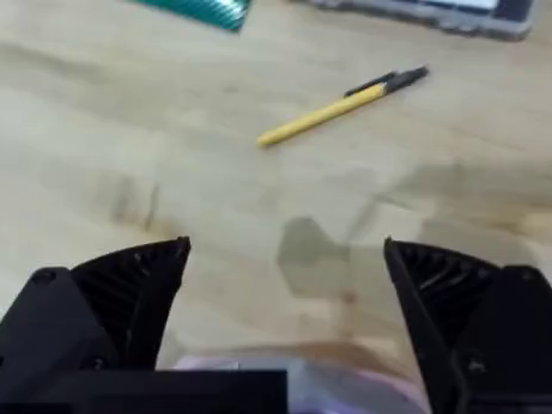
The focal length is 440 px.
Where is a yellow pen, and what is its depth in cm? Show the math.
Pixel: (392, 81)
Opposite edges: (258, 140), (425, 68)
Apparent size = sqrt((425 - 258)^2 + (140 - 68)^2) = 182 px
Real size: about 14.6 cm
Distance = focal length * real size / apparent size = 440 * 14.6 / 182 = 35.3 cm
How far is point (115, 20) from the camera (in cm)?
43.5
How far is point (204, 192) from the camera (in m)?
0.400
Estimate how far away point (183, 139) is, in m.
0.407
